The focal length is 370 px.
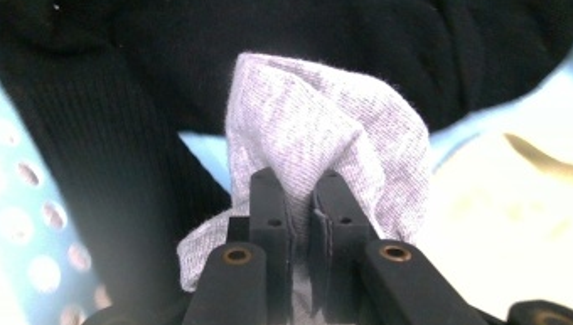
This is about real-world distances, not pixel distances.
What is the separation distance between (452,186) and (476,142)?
20 mm

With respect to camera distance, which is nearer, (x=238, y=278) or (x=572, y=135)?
(x=238, y=278)

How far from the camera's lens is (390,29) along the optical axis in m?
0.141

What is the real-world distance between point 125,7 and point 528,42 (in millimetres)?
156

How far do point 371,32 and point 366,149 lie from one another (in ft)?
0.186

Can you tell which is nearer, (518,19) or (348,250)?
(348,250)

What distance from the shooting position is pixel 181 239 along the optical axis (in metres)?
0.123

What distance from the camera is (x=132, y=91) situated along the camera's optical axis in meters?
0.140

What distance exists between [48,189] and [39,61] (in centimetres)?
4.7

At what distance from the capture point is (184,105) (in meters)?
0.150

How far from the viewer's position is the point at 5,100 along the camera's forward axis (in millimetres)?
113

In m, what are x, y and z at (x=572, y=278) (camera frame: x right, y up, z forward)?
(0.111, -0.045, 0.148)

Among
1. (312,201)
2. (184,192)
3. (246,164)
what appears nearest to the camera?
(312,201)

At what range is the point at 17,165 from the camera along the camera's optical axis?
0.335 ft

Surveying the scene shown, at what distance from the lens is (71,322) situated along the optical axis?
3.50 inches

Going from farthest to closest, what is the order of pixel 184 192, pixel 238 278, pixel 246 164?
pixel 184 192 > pixel 246 164 > pixel 238 278

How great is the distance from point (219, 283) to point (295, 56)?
0.349 ft

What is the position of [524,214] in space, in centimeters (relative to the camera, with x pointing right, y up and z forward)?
(9.6, -2.1, 15.3)

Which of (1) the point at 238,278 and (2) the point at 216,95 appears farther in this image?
(2) the point at 216,95

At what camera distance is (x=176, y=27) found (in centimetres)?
14.7

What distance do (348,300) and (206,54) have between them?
0.111m

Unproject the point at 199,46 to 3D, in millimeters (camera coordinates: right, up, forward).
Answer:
(-35, 47, 148)

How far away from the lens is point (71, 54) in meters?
0.129
